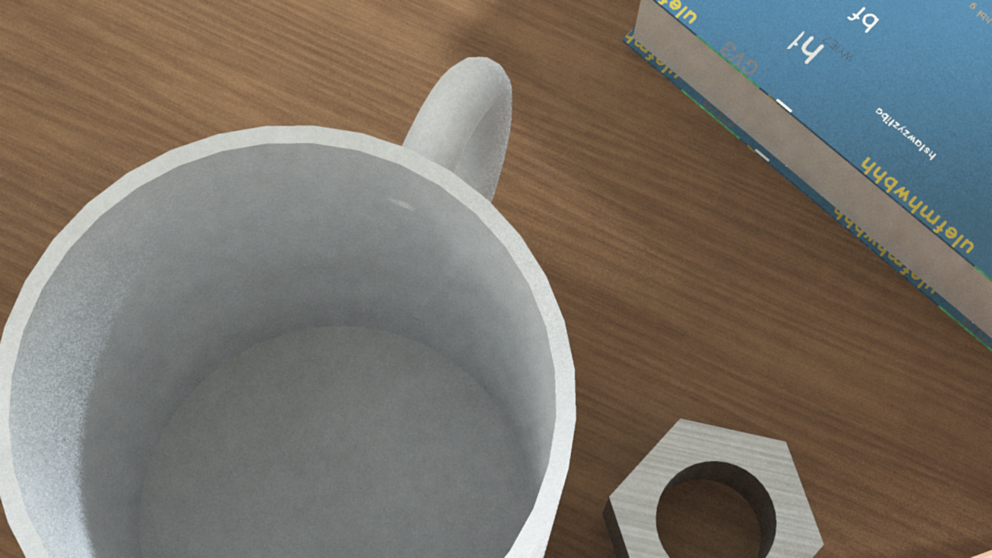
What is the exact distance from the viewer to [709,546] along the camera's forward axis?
0.371 m

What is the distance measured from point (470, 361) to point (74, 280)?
4.22 inches

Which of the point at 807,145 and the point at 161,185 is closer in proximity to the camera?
the point at 161,185

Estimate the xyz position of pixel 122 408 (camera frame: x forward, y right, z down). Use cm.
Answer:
(33.6, -7.2, 2.5)

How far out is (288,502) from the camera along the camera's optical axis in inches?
14.50

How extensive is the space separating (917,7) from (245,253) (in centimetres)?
15.8

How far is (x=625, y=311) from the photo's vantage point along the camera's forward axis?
386 millimetres

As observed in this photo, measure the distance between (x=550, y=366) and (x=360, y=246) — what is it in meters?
0.065

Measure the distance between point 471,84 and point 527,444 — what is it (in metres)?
0.087

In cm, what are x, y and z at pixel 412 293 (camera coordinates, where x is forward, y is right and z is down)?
(34.4, -1.7, 0.3)

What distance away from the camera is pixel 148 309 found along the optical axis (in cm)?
31.9

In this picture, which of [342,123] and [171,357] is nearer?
[171,357]

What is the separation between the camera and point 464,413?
37.5 centimetres

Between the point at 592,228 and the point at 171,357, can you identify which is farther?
the point at 592,228

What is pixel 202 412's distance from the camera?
37.4cm

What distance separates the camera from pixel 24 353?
26.9cm

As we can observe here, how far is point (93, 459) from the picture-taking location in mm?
322
